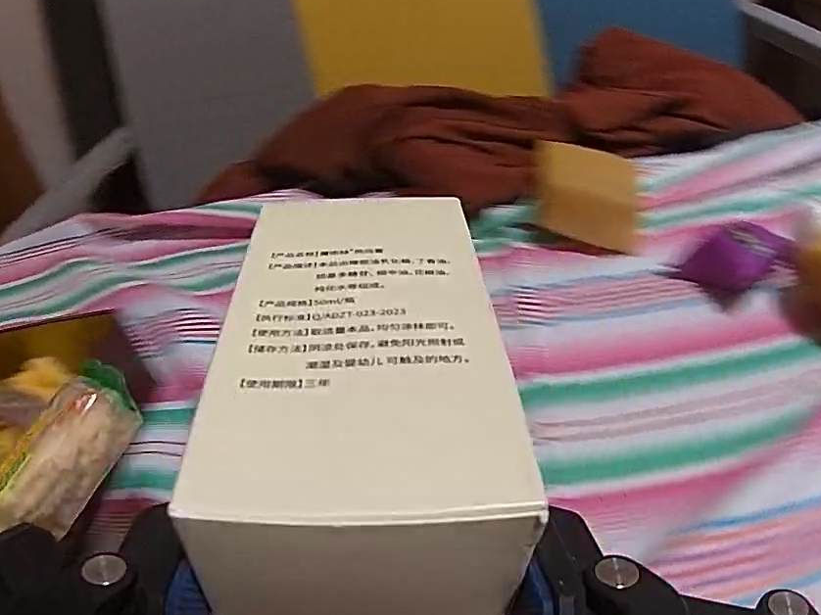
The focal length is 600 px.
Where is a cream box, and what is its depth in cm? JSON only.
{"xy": [362, 395], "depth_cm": 9.0}
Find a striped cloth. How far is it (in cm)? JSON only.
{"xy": [802, 493], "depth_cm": 17.4}
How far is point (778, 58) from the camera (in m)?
0.824
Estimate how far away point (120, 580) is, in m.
0.072
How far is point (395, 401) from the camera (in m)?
0.089
